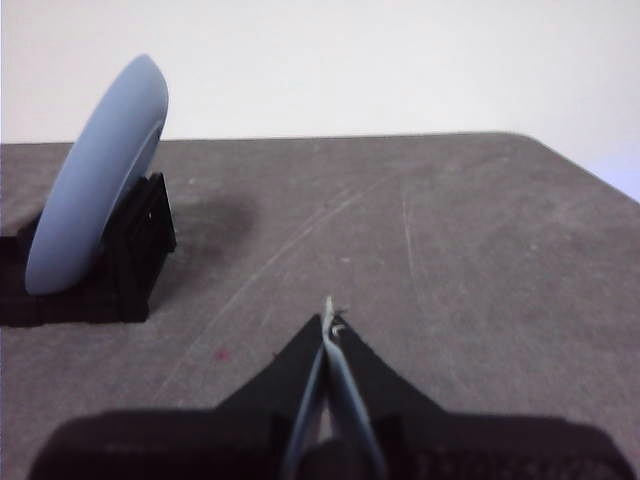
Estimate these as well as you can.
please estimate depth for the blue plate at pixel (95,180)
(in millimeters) 269 millimeters
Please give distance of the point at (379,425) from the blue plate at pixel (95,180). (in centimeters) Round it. 25 centimeters
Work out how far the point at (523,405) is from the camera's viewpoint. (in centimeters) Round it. 28 centimeters
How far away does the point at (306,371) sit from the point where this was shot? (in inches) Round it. 4 inches
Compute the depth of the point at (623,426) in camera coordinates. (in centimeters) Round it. 26 centimeters
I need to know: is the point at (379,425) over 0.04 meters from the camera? yes
